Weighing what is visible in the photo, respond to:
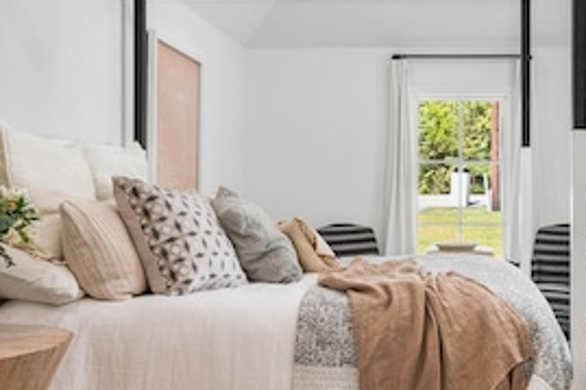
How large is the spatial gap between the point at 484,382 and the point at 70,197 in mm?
1650

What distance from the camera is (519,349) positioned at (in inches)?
94.5

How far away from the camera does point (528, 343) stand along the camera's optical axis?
2.42 metres

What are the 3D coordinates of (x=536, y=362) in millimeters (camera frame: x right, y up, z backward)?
(751, -520, -2413)

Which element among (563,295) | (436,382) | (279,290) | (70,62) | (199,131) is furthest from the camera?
(199,131)

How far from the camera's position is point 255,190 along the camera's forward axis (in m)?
6.54

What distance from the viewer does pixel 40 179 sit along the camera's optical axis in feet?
10.1

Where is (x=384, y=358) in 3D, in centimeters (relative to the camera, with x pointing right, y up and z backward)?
(28, -50, -244)

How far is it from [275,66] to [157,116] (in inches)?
80.5

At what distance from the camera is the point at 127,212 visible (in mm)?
2913

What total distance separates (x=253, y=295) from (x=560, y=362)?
1.02 metres

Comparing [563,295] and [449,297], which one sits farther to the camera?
[563,295]

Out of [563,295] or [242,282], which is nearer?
[242,282]

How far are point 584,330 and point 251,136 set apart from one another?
4.41 metres

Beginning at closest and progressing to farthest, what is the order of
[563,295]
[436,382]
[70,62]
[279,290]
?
1. [436,382]
2. [279,290]
3. [70,62]
4. [563,295]

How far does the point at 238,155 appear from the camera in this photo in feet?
21.0

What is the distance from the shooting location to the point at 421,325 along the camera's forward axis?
245 centimetres

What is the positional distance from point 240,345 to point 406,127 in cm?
400

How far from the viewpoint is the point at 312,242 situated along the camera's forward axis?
366 cm

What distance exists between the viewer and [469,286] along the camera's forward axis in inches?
104

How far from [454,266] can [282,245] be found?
821mm

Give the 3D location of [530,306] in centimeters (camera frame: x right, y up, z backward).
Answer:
(78, -37, -257)
